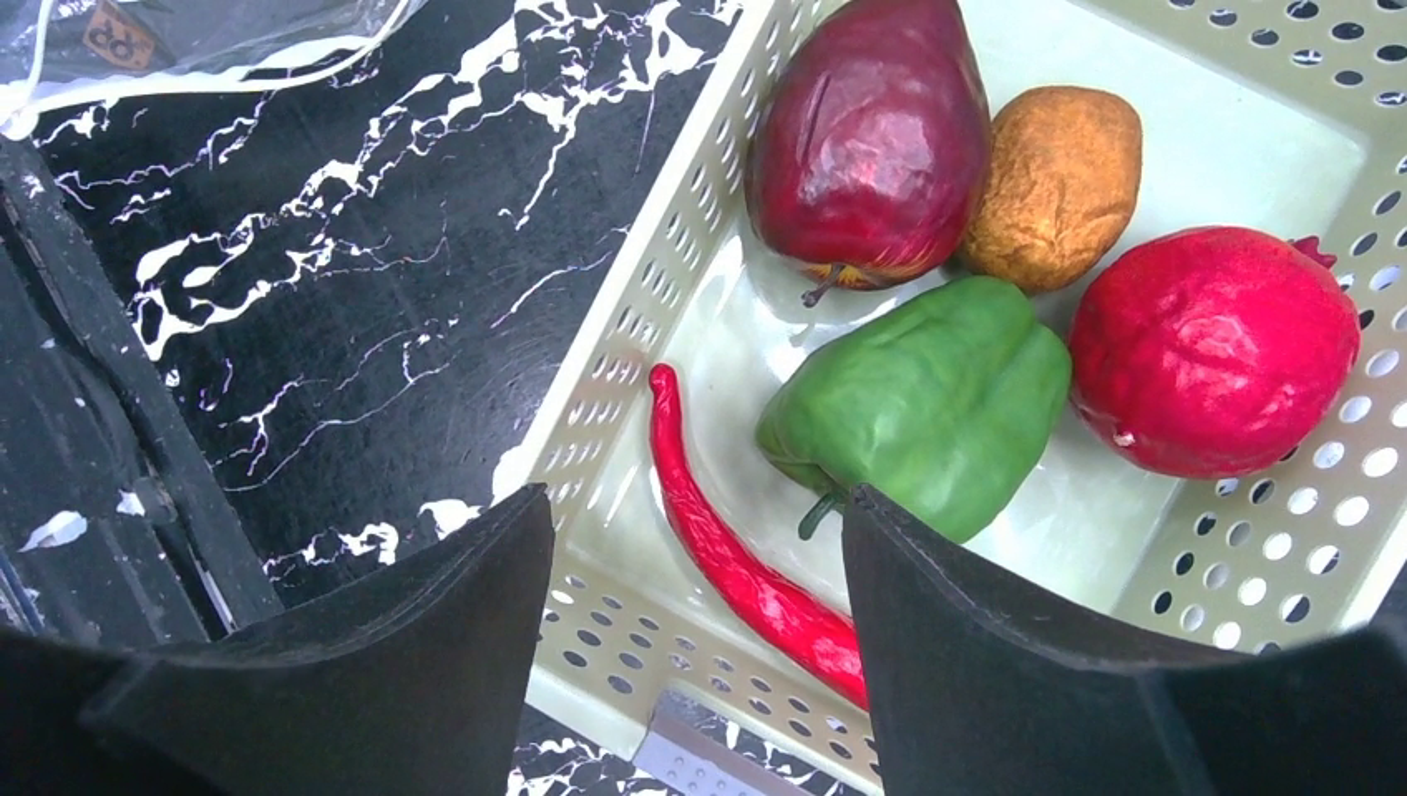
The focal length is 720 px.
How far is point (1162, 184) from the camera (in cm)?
25.6
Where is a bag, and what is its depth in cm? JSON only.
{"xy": [90, 50], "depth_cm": 28.7}
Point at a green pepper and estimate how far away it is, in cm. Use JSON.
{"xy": [916, 410], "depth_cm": 19.6}
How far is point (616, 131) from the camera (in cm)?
27.2
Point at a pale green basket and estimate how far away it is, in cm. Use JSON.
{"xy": [1248, 564], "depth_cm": 21.1}
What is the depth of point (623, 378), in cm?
23.6
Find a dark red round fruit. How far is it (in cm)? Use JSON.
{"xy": [1213, 332], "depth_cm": 19.2}
